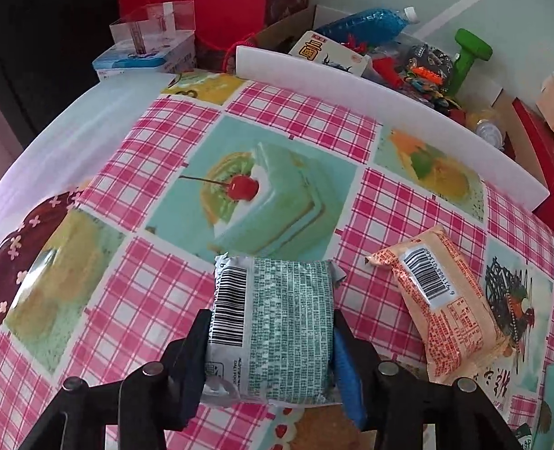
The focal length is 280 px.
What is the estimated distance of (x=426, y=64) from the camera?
36.1cm

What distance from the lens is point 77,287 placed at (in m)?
0.147

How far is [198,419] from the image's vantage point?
11.8 cm

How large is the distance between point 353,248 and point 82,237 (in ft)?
0.623

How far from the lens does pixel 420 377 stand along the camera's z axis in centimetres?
14.1

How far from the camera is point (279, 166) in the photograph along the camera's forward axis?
19.9 cm

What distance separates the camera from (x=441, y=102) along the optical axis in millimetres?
343

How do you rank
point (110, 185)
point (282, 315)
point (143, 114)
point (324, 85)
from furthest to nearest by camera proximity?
point (324, 85) > point (143, 114) > point (110, 185) > point (282, 315)

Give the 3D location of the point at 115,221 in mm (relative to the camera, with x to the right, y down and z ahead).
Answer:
(-113, -4, 171)

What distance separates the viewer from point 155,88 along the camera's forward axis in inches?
10.02

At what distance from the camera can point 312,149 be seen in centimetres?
20.7

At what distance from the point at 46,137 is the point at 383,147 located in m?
0.338

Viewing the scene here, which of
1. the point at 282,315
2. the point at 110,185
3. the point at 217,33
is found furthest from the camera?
the point at 217,33

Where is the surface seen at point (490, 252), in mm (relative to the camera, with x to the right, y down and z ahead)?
(181, 19, 184)

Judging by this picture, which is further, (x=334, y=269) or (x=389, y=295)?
(x=389, y=295)

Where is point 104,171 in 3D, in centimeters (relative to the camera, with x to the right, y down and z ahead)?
(-13.7, -4.6, 18.9)

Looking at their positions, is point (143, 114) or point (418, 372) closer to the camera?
point (418, 372)

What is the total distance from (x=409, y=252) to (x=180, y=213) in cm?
14.7

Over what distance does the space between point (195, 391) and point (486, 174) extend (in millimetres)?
322

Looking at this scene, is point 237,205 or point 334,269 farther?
point 237,205

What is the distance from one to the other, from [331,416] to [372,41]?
0.507 m

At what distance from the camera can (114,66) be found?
313 millimetres

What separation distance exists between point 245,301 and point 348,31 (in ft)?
1.541
